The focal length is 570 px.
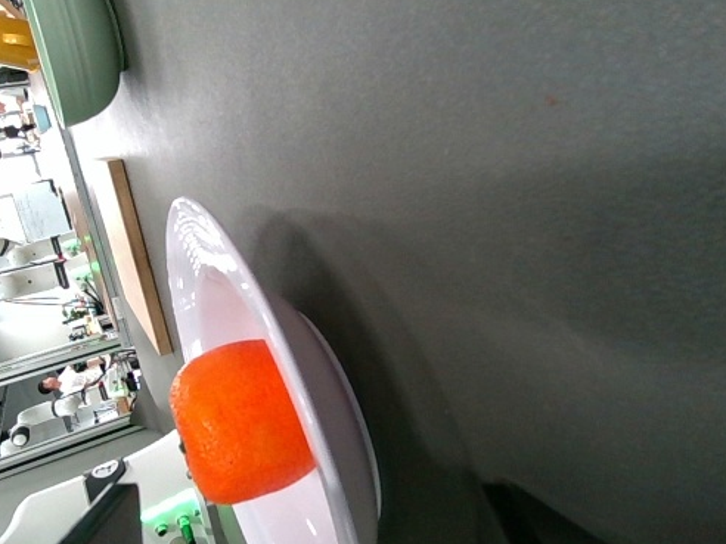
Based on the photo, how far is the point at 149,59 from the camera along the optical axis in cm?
36.8

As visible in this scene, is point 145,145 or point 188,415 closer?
point 188,415

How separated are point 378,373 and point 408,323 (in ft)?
0.11

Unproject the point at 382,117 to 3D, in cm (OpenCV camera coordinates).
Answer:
(0.5, -3.9, 14.8)

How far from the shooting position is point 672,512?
0.10 metres

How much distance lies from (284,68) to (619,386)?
0.14m

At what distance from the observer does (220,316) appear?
280mm

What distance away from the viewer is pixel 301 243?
0.22 meters

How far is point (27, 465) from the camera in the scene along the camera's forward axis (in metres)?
1.23

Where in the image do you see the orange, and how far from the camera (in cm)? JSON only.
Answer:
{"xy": [241, 422], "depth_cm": 19.5}

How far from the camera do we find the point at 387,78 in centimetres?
14.3

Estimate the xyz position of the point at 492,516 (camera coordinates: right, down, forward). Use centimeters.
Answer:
(3.0, 5.6, 13.0)

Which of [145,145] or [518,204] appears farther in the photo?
[145,145]

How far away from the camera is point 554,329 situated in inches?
4.50

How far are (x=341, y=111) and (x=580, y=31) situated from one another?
84 mm

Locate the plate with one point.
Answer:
(205,264)

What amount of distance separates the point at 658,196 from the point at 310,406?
9.3cm

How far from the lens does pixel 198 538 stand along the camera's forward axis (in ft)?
2.55

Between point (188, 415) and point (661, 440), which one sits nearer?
point (661, 440)
